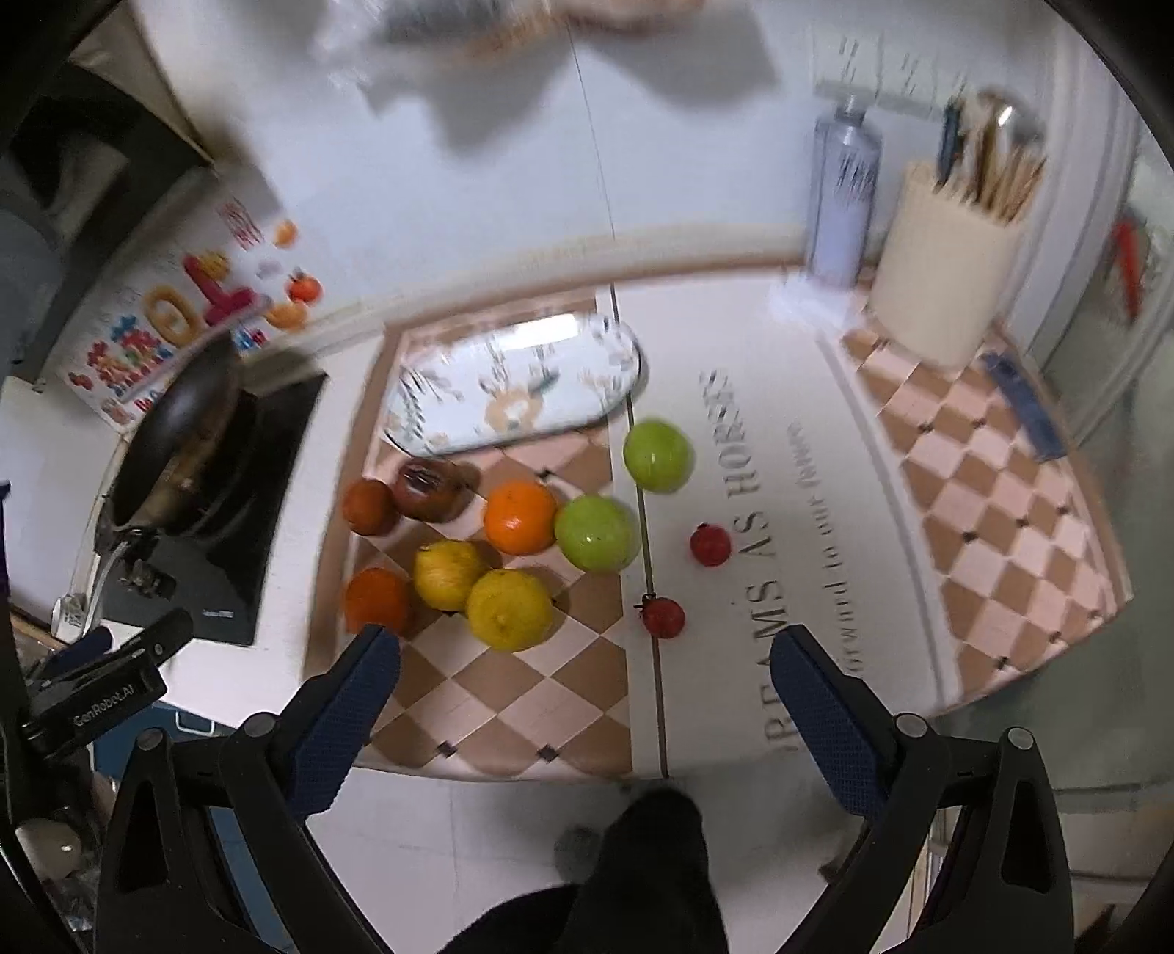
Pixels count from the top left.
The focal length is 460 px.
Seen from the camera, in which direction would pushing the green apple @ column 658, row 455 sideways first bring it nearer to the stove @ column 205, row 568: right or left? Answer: left
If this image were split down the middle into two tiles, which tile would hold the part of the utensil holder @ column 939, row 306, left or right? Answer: right
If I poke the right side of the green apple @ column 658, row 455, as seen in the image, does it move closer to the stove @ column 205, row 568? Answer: yes
